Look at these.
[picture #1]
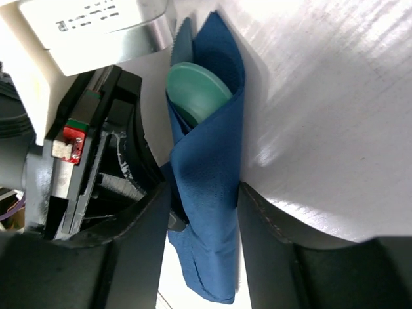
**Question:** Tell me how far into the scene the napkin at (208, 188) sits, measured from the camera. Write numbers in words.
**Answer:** fifteen centimetres

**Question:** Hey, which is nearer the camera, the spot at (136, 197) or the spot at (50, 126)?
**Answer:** the spot at (50, 126)

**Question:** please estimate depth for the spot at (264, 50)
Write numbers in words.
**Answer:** eleven centimetres

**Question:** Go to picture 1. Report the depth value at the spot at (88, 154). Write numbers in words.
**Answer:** eleven centimetres

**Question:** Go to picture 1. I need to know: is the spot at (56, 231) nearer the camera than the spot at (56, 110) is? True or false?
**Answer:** false

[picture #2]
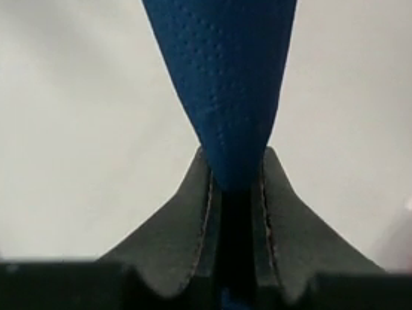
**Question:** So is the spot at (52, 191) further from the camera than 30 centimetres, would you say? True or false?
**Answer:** true

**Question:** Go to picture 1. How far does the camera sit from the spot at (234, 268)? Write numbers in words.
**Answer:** nineteen centimetres

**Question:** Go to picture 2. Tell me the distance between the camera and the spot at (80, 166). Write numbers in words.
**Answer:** sixty centimetres

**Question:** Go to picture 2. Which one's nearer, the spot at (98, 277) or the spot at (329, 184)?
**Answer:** the spot at (98, 277)

